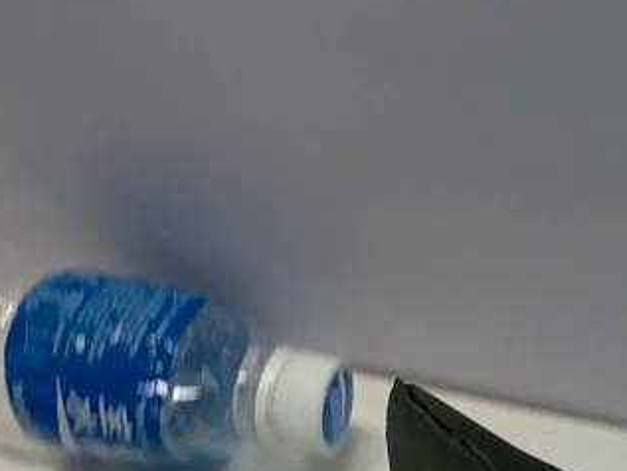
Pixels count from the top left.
Tell me how far into the scene the blue label at (x=113, y=371) sits, measured from the camera. I need it in cm. Answer in JSON.
Answer:
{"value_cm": 23.3}
How far back from the lens is the spot at pixel (x=618, y=196)? I need it in cm. Answer in JSON.
Answer:
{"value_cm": 19.2}
Estimate how far the grey back wall at (x=368, y=28) lies from the blue label at (x=113, y=371) in the physical scene. I need it in cm. Answer in JSON.
Answer:
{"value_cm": 12.5}
Give the depth of the grey back wall at (x=368, y=28) relative to the camera. I need it in cm. Answer in JSON.
Answer:
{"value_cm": 18.8}
Estimate how far from the lens the spot at pixel (x=467, y=408) is. I need it in cm. Answer in JSON.
Answer:
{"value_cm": 26.3}
I'd like to know how much farther the spot at pixel (x=380, y=341) is than the spot at pixel (x=467, y=278) from where the camera is. I need it in cm. Answer in JSON.
Answer:
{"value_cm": 3.6}
Based on this photo, what's the distance between the spot at pixel (x=533, y=331) and the spot at pixel (x=376, y=99)? I need it in cm. Answer in JSON.
Answer:
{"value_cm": 8.5}
